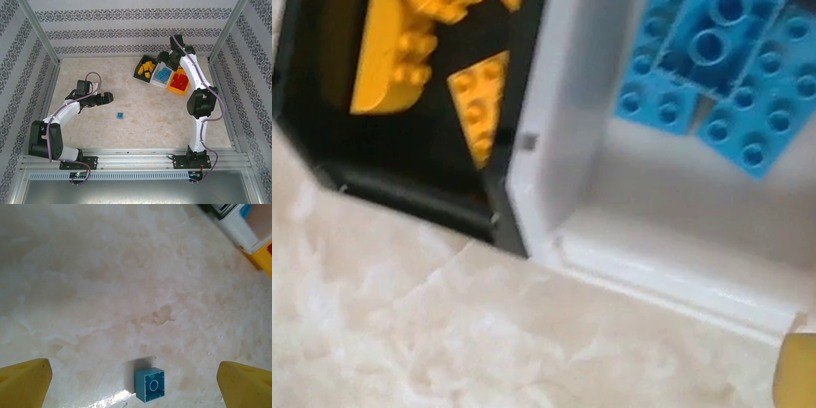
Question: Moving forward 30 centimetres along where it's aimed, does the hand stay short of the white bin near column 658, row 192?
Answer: No

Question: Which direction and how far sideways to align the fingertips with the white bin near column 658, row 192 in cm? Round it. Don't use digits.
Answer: Right by seven centimetres

